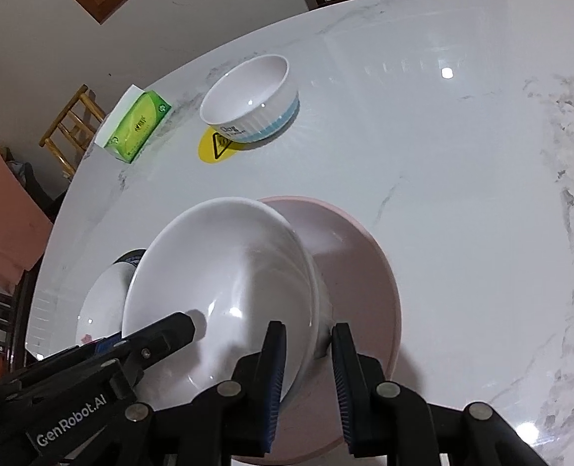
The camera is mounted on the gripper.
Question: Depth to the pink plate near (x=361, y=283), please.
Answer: Roughly 14.8 cm from the viewpoint.

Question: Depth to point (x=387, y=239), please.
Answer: Roughly 22.4 cm from the viewpoint.

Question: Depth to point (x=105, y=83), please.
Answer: Roughly 120.2 cm from the viewpoint.

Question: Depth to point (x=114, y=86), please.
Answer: Roughly 122.7 cm from the viewpoint.

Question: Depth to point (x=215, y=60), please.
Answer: Roughly 53.7 cm from the viewpoint.

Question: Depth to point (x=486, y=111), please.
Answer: Roughly 22.8 cm from the viewpoint.

